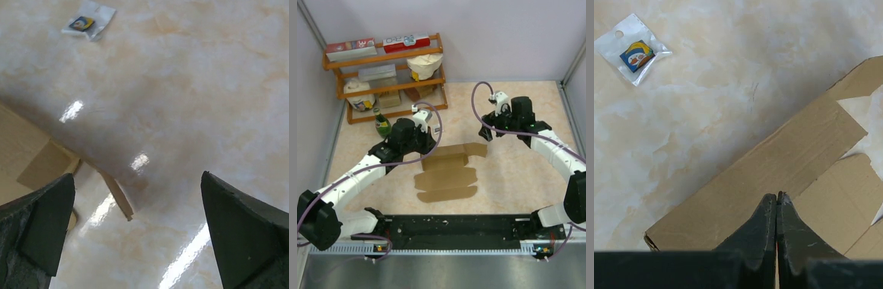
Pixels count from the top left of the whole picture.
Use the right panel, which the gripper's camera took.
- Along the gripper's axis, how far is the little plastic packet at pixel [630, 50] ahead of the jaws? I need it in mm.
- The forward distance from the fingertips along the approach axis to the little plastic packet at pixel [630, 50] is 179 millimeters.
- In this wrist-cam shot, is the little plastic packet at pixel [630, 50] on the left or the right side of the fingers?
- In the photo, the little plastic packet at pixel [630, 50] is found to the left of the gripper.
